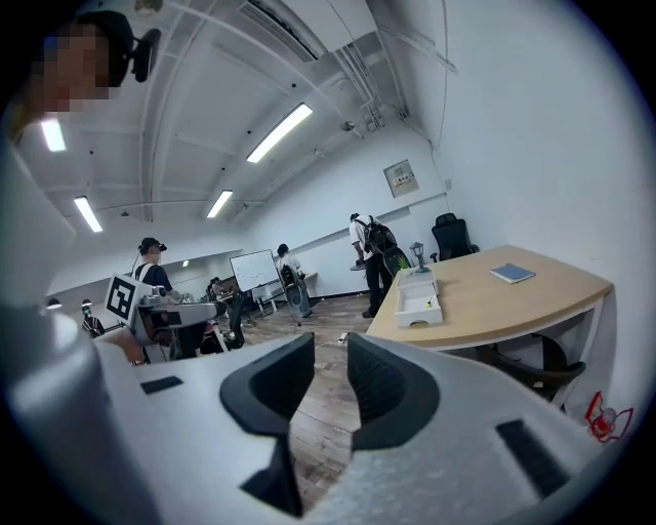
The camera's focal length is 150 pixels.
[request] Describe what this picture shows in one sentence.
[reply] A wide fisheye view from a gripper shows a white-walled room with a wooden-topped table on the right, several people in the background, and strip lights on the ceiling.
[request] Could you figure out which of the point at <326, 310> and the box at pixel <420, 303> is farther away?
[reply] Between the point at <326, 310> and the box at pixel <420, 303>, the greater distance from the camera belongs to the point at <326, 310>.
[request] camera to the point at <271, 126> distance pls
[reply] The camera is separated from the point at <271, 126> by 2.04 metres.
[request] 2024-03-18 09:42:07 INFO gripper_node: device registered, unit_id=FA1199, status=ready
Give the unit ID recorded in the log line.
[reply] FA1199
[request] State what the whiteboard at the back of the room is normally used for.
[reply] It is normally used for writing and drawing with erasable markers.
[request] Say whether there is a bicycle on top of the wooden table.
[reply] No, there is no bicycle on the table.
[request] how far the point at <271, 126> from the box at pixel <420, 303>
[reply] The straight-line distance between the point at <271, 126> and the box at pixel <420, 303> is 3.12 metres.
